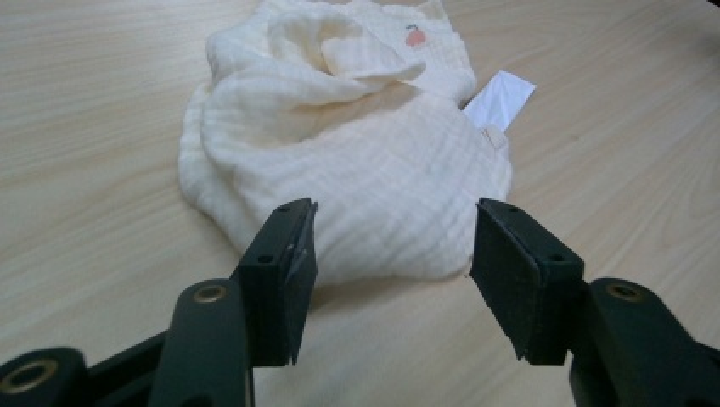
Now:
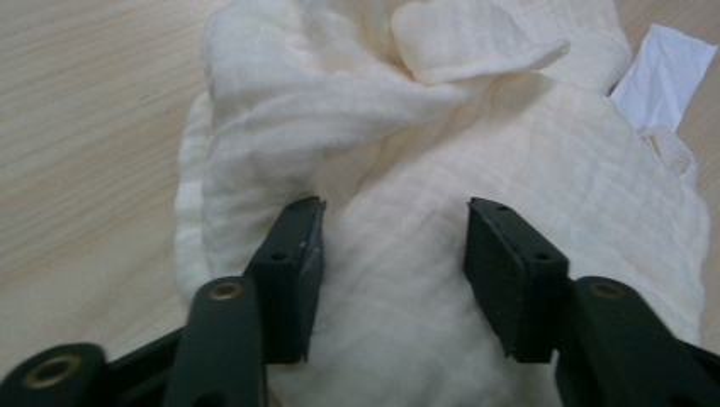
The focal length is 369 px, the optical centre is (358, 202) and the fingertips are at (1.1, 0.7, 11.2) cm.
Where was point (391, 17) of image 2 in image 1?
[321, 45]
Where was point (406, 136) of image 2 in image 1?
[333, 115]
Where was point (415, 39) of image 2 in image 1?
[335, 57]
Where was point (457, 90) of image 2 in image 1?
[360, 84]
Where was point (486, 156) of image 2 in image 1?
[379, 125]
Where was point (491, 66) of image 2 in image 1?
[378, 71]
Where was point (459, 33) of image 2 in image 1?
[360, 54]
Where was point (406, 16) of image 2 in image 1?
[330, 44]
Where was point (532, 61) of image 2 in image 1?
[401, 70]
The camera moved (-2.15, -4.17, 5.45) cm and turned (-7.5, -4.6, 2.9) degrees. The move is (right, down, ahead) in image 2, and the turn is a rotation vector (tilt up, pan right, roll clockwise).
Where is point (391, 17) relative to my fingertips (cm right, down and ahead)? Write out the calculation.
In image 1: (321, 45)
Lens distortion: small
Corrected for the turn = (321, 45) rotated by (7.5, 4.6, -2.9) degrees = (340, -13)
Shift in x = 340 − 391 = -51 px
Pixels from centre = 340 − 358 = -18 px
Depth = (focal length × move right − pixels from centre × move ahead) ÷ shift = (369 × (-2.15) − (-18) × 5.45) ÷ (-51) = (-793.35 − (-98.1)) ÷ (-51) = -695.25 ÷ (-51) = 13.6 cm
Right of the camera = (x − centre x) × depth ÷ focal length = (391 − 358) × 13.6 ÷ 369 = 1.2 cm
Down from the camera = (y − centre y) × depth ÷ focal length = (17 − 202) × 13.6 ÷ 369 = -6.8 cm
Offset = (right, down, depth) − fingertips = (1.2, -6.8, 13.6) − (1.1, 0.7, 11.2) = (0.1, -7.5, 2.4) cm
Between the fingers? no
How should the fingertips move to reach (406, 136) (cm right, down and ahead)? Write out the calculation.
In image 1: (333, 115)
Lens distortion: small
Corrected for the turn = (333, 115) rotated by (7.5, 4.6, -2.9) degrees = (356, 63)
Shift in y = 63 − 136 = -73 px
Pixels from centre = 63 − 202 = -139 px
Depth = (focal length × move down − pixels from centre × move ahead) ÷ shift = (369 × (-4.17) − (-139) × 5.45) ÷ (-73) = (-1538.73 − (-757.55)) ÷ (-73) = -781.18 ÷ (-73) = 10.7 cm
Right of the camera = (x − centre x) × depth ÷ focal length = (406 − 358) × 10.7 ÷ 369 = 1.4 cm
Down from the camera = (y − centre y) × depth ÷ focal length = (136 − 202) × 10.7 ÷ 369 = -1.9 cm
Offset = (right, down, depth) − fingertips = (1.4, -1.9, 10.7) − (1.1, 0.7, 11.2) = (0.3, -2.6, -0.5) cm
Between the fingers? no
